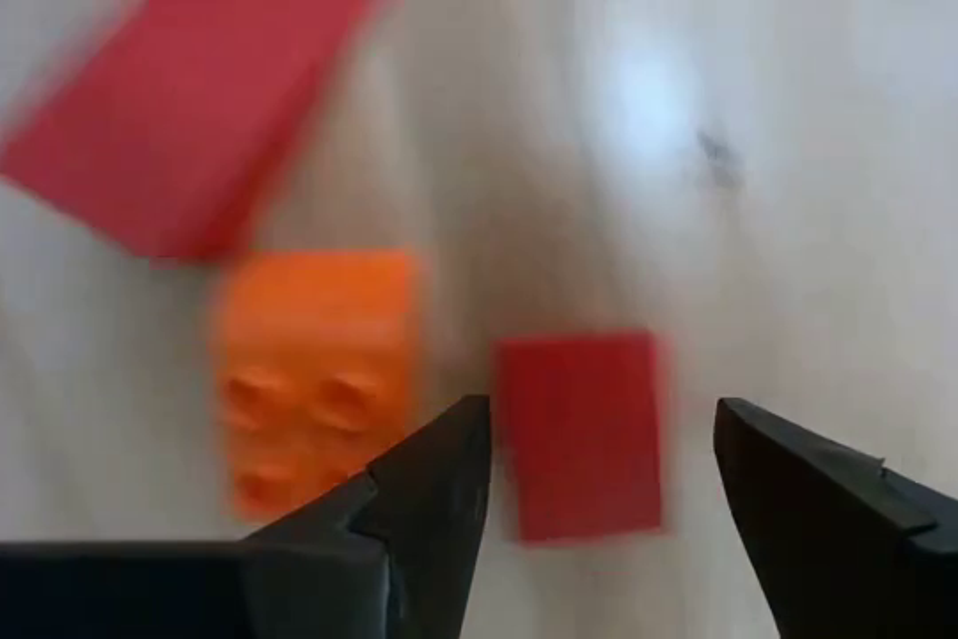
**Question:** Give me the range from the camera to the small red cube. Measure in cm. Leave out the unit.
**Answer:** 10.6

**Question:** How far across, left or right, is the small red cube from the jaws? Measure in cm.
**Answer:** left: 0.6

